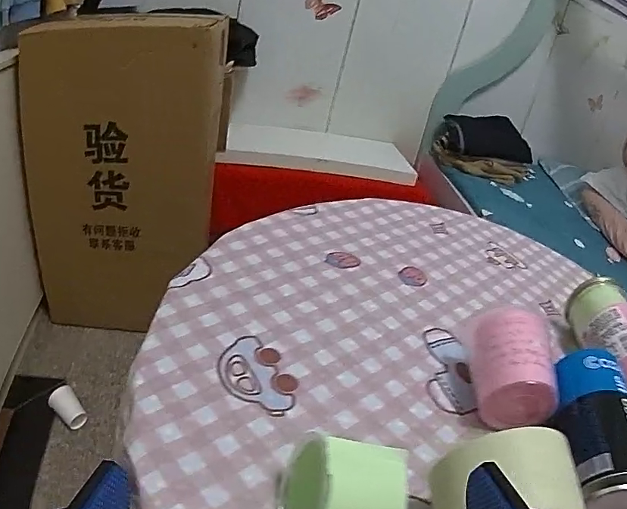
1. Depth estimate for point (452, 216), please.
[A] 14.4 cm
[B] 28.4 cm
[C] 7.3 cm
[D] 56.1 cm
[D] 56.1 cm
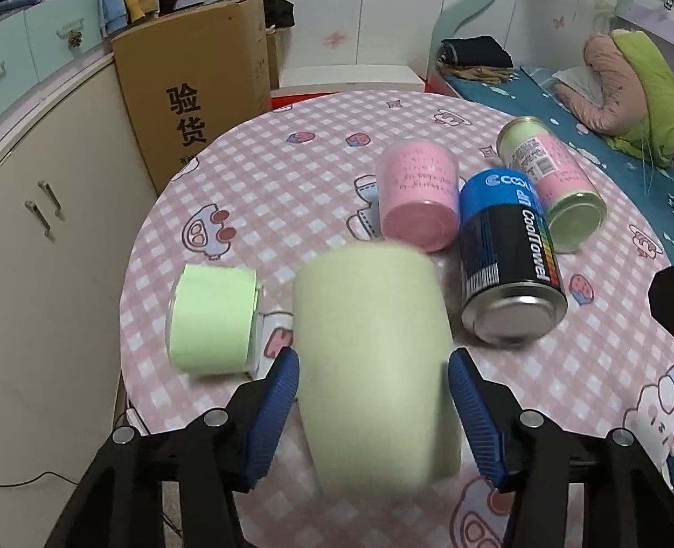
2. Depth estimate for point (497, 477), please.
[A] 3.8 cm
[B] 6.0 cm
[B] 6.0 cm
